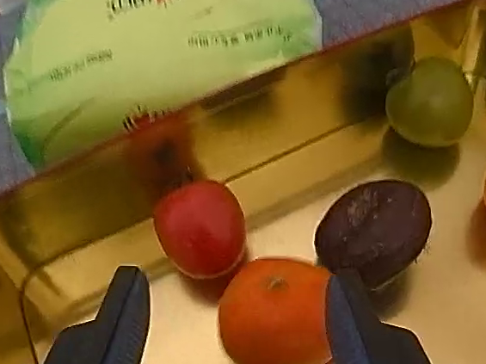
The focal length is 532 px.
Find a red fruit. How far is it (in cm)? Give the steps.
Pixel: (202, 227)
Endpoints: (161, 248), (244, 215)
Span in pixels = sqrt((244 - 161)^2 + (248 - 215)^2) = 89 px
Physical span: about 3.1 cm
Depth = focal length * physical span / span in pixels = 532 * 3.1 / 89 = 18.5 cm
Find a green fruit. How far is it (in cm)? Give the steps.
Pixel: (430, 102)
Endpoints: (430, 56), (430, 148)
Span in pixels = 148 - 56 = 92 px
Physical span: about 3.7 cm
Depth = focal length * physical span / span in pixels = 532 * 3.7 / 92 = 21.4 cm
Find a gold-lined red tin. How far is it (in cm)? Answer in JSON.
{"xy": [25, 249], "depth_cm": 18.7}
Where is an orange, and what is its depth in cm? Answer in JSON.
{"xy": [275, 317], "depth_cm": 14.5}
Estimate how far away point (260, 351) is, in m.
0.145
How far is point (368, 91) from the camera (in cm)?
21.9
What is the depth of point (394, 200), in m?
0.168
